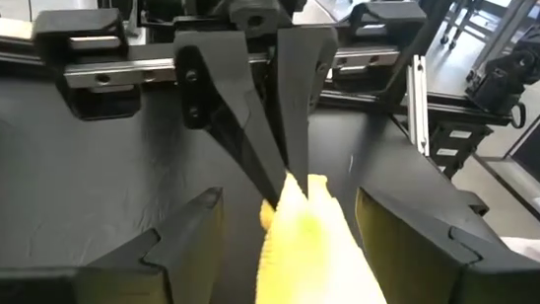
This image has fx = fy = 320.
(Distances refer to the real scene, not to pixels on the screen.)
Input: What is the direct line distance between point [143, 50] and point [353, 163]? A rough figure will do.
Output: 307mm
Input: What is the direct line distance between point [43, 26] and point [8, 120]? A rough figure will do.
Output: 268mm
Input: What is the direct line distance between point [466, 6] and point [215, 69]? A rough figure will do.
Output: 4599mm
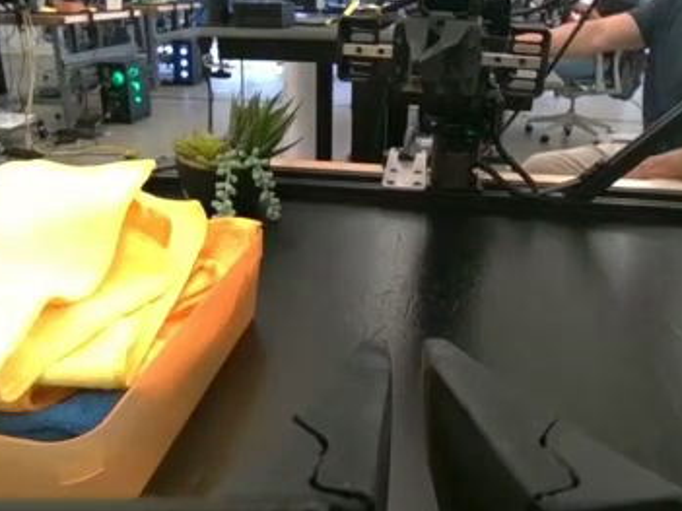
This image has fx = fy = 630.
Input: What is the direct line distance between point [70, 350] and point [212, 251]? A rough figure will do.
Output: 143mm
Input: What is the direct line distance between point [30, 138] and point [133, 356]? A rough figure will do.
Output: 4438mm
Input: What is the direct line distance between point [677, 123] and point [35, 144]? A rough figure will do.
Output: 4364mm
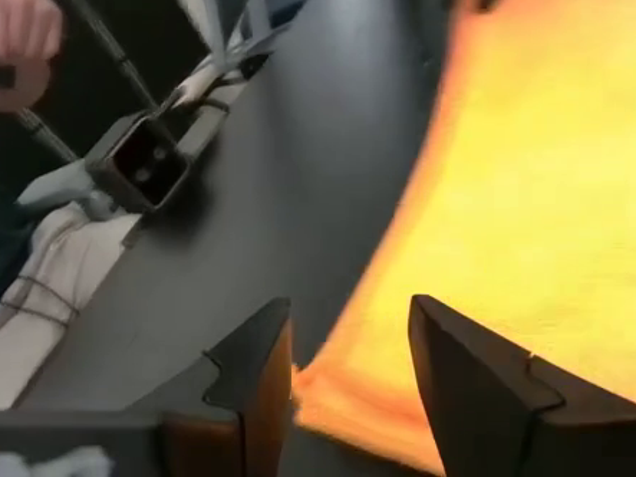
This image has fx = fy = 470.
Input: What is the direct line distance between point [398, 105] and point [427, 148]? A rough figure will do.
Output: 49mm
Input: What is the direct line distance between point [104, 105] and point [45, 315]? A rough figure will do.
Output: 1892mm
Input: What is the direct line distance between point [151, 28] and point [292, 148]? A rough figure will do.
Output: 2579mm
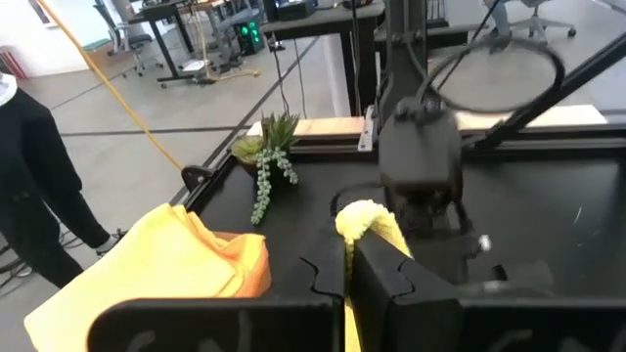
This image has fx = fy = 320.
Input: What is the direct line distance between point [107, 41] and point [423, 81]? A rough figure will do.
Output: 6437mm
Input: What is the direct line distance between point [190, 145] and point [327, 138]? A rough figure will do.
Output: 2451mm
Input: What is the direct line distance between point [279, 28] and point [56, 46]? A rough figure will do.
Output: 6146mm
